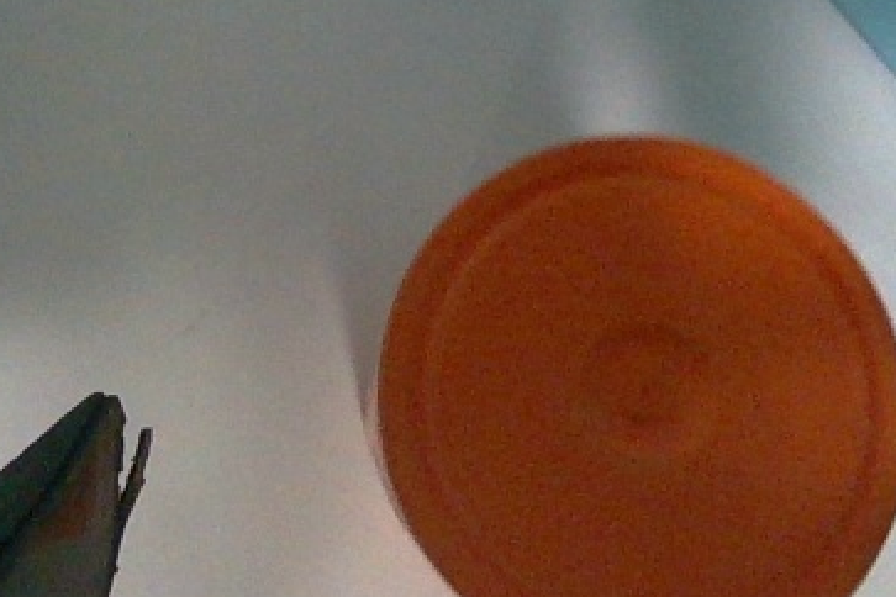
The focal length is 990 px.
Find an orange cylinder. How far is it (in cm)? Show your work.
Location: (642, 430)
Edge pixels: (440, 574), (845, 250)
Size in pixels = sqrt((845 - 440)**2 + (574 - 250)**2) = 519 px
True size ~ 4.6 cm
Distance = focal length * true size / size in pixels = 990 * 4.6 / 519 = 8.8 cm
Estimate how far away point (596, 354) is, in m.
0.085
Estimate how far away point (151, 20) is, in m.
0.174
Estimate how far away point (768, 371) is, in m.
0.086
